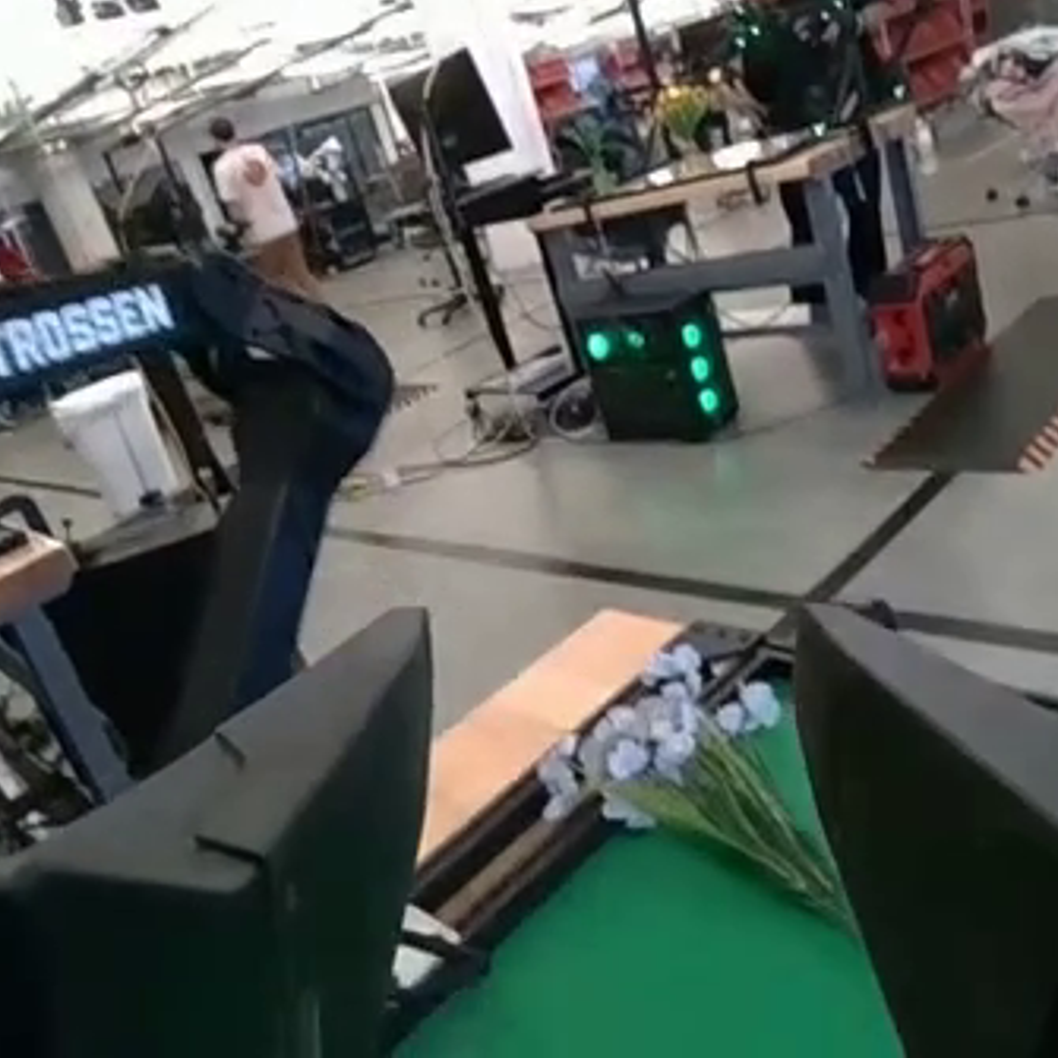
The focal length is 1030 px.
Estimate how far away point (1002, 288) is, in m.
4.011
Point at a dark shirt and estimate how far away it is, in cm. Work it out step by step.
Position in the image: (803, 45)
Edges: (733, 56), (872, 45)
Size in pixels = sqrt((872 - 733)^2 + (56 - 45)^2) = 139 px
True size: about 45.7 cm
Depth = focal length * true size / size in pixels = 1030 * 45.7 / 139 = 338.6 cm
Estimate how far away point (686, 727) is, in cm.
60.6
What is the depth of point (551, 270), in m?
3.926
